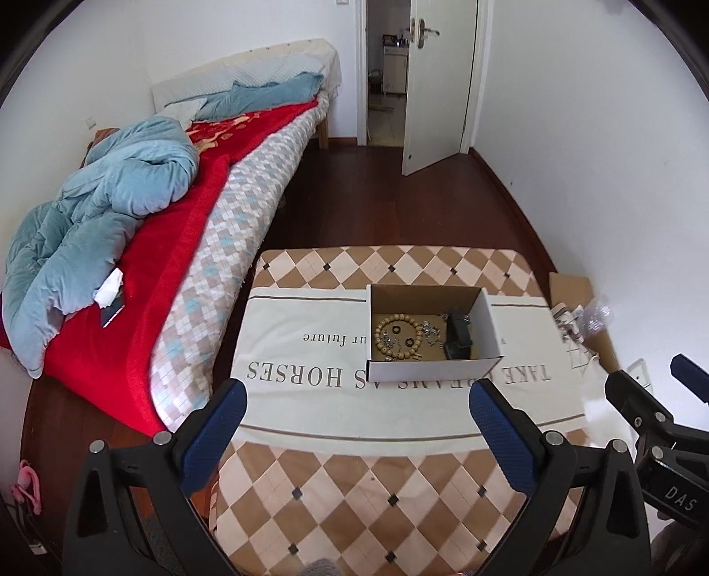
Estimate depth: the open white cardboard box.
Answer:
That's 351 mm.
Has the bed at pixel (186, 248) got more than 900 mm of space between it and the camera? Yes or no?
Answer:
No
Where in the image can you see an open door?
Answer:
(439, 84)
Compute the depth of the surface at (508, 183) in camera coordinates.
Answer:
1422 mm or so.
Point to the checkered table, then give the depth in millimeters.
Answer:
(355, 483), 284 mm
How far is the surface at (483, 388) from me, looking through this camera?
Answer:
It's about 97 mm away.
